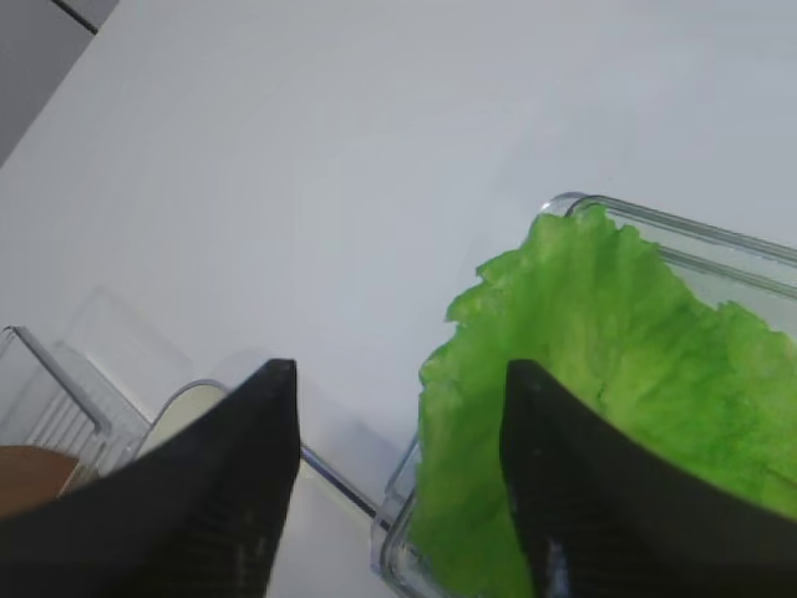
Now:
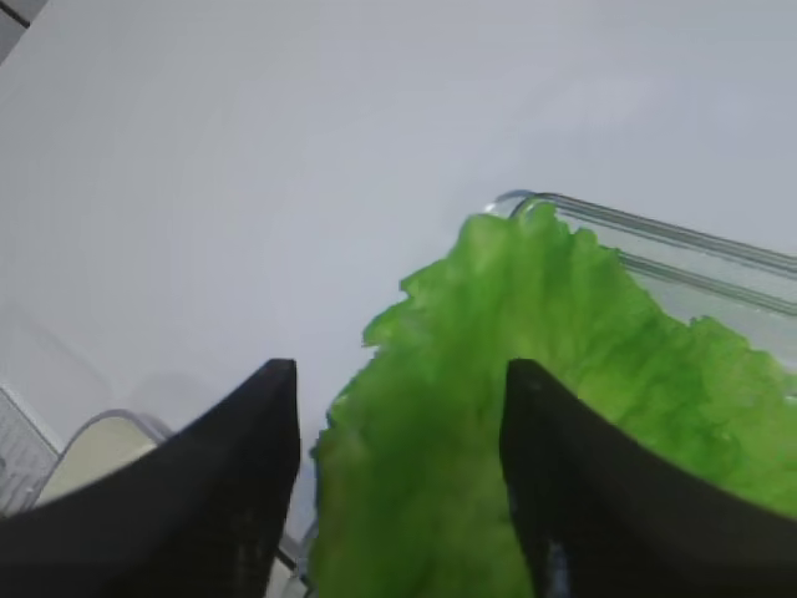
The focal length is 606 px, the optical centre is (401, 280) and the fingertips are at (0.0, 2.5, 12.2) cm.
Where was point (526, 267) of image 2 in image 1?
[580, 257]
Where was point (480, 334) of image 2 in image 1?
[543, 311]
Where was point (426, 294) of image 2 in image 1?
[505, 277]
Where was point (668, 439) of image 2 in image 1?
[694, 404]
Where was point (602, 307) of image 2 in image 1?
[642, 292]
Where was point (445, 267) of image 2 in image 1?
[519, 256]
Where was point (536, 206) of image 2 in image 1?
[589, 206]
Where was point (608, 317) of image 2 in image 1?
[647, 300]
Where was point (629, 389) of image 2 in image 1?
[663, 362]
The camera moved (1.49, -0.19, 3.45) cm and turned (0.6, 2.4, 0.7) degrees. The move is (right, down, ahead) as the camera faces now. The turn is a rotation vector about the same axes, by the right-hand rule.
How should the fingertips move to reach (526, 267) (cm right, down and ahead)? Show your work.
Same point in image 1: (580, 257)
Lens distortion: small
Corrected for the turn = (580, 257) rotated by (-0.6, -2.4, -0.7) degrees = (552, 262)
Disparity in x = 552 - 526 = 26 px
Pixels from centre = 552 - 401 = 151 px
Depth = (focal length × move right - pixels from centre × move ahead) / disparity = (606 × 1.49 - 151 × 3.45) / 26 = (902.94 - 520.95) / 26 = 381.99 / 26 = 14.7 cm
Right of the camera = (x - centre x) × depth / focal length = (526 - 401) × 14.7 / 606 = 3.0 cm
Down from the camera = (y - centre y) × depth / focal length = (267 - 280) × 14.7 / 606 = -0.3 cm
Offset = (right, down, depth) - fingertips = (3.0, -0.3, 14.7) - (0.0, 2.5, 12.2) = (3.0, -2.8, 2.5) cm
Would closing now pinch that exact spot? no
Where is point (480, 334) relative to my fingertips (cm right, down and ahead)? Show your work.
Same point in image 1: (543, 311)
Lens distortion: small
Corrected for the turn = (543, 311) rotated by (-0.6, -2.4, -0.7) degrees = (517, 315)
Disparity in x = 517 - 480 = 37 px
Pixels from centre = 517 - 401 = 116 px
Depth = (focal length × move right - pixels from centre × move ahead) / disparity = (606 × 1.49 - 116 × 3.45) / 37 = (902.94 - 400.2) / 37 = 502.74 / 37 = 13.6 cm
Right of the camera = (x - centre x) × depth / focal length = (480 - 401) × 13.6 / 606 = 1.8 cm
Down from the camera = (y - centre y) × depth / focal length = (334 - 280) × 13.6 / 606 = 1.2 cm
Offset = (right, down, depth) - fingertips = (1.8, 1.2, 13.6) - (0.0, 2.5, 12.2) = (1.8, -1.3, 1.4) cm
Would closing now pinch that exact spot? no
